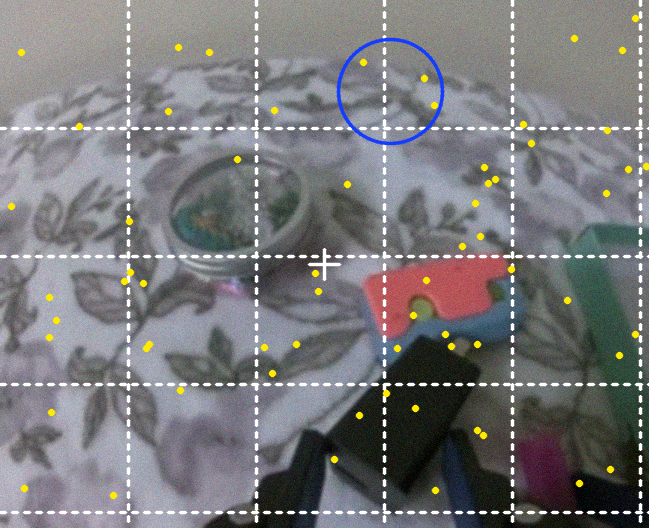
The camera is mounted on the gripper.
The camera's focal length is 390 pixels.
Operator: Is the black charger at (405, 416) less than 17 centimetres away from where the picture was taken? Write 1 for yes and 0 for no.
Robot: 1
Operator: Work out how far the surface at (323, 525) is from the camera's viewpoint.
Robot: Roughly 12.0 centimetres from the viewpoint.
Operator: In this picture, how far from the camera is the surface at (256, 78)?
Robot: It's about 29.4 centimetres away.
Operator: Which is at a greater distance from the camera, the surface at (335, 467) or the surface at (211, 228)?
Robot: The surface at (211, 228) lies farther out.
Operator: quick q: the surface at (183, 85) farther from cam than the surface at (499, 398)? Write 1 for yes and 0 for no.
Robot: 1
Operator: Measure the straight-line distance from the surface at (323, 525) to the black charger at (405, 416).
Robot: Around 5.7 centimetres, point to point.
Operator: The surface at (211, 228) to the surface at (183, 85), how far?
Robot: Approximately 20.3 centimetres.
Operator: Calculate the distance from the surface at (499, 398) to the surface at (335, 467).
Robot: About 7.8 centimetres apart.
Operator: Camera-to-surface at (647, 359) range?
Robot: Maybe 15.3 centimetres.
